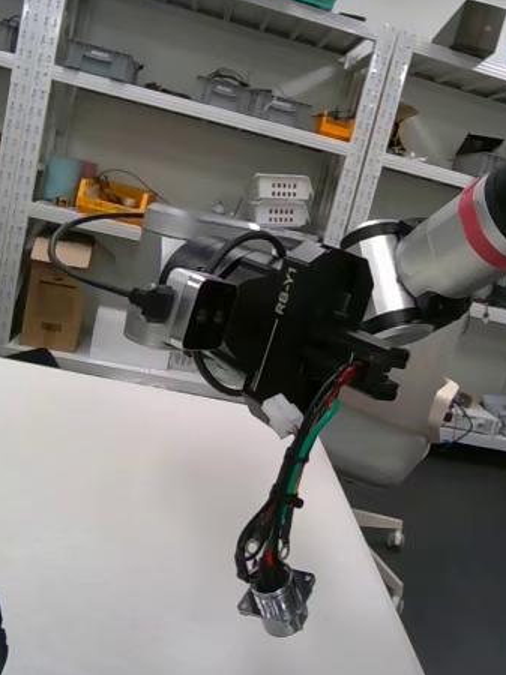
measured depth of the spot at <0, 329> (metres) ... 2.76
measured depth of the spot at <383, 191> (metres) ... 3.15
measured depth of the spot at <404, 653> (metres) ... 0.57
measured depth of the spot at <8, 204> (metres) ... 2.67
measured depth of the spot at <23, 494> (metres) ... 0.69
